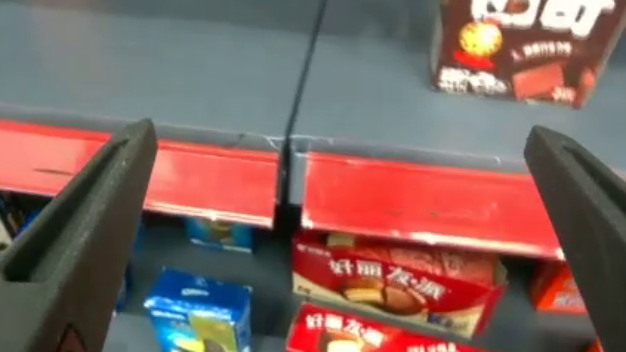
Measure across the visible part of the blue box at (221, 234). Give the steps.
True size ≈ 9.8 cm
Edge pixels: (187, 230), (252, 239)
Size in pixels = √((252 − 187)² + (239 − 230)²) = 66 px
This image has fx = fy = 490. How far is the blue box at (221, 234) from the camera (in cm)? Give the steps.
Depth = focal length × true size ÷ size in pixels = 490 × 9.8 ÷ 66 = 72.8 cm
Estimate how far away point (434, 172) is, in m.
0.244
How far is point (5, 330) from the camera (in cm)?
6.7
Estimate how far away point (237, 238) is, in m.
0.695
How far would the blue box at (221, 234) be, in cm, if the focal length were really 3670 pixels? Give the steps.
Depth = focal length × true size ÷ size in pixels = 3670 × 9.8 ÷ 66 = 544.9 cm
